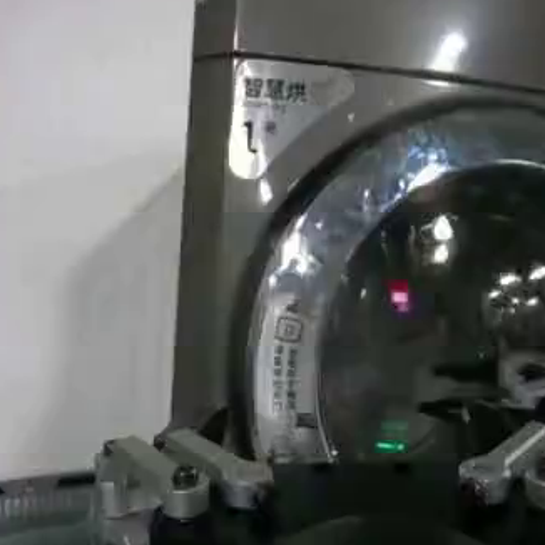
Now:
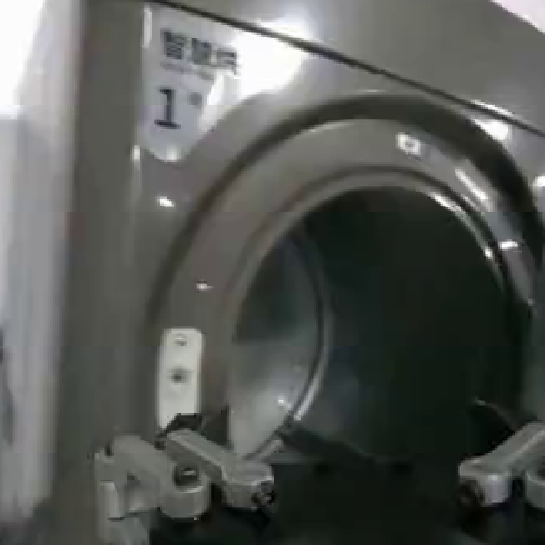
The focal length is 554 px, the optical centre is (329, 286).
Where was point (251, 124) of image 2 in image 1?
[325, 140]
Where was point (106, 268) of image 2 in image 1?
[205, 267]
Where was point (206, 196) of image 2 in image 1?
[285, 204]
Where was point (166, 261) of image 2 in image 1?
[250, 261]
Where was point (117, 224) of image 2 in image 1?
[212, 233]
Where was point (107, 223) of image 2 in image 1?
[206, 232]
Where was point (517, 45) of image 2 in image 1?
out of view
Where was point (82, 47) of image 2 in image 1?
[191, 100]
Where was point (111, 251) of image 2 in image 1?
[208, 254]
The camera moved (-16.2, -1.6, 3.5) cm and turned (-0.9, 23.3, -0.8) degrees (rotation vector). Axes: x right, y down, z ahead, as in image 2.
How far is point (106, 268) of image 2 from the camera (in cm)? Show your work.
In image 1: (205, 267)
Lens distortion: small
Without the rotation = (205, 267) rotated by (0.9, -23.3, 0.8) degrees = (-72, 249)
Disparity in x = -72 - 106 = -178 px
Pixels from centre = -72 - 329 = -401 px
Depth = (focal length * move right - pixels from centre * move ahead) / disparity = (554 * (-16.2) - (-401) * 3.5) / (-178) = (-8974.8 - (-1403.5)) / (-178) = -7571.3 / (-178) = 42.5 cm
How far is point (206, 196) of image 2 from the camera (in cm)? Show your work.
In image 1: (285, 204)
Lens distortion: small
Without the rotation = (285, 204) rotated by (0.9, -23.3, 0.8) degrees = (37, 182)
Disparity in x = 37 - 206 = -169 px
Pixels from centre = 37 - 329 = -292 px
Depth = (focal length * move right - pixels from centre * move ahead) / disparity = (554 * (-16.2) - (-292) * 3.5) / (-169) = (-8974.8 - (-1022)) / (-169) = -7952.8 / (-169) = 47.1 cm
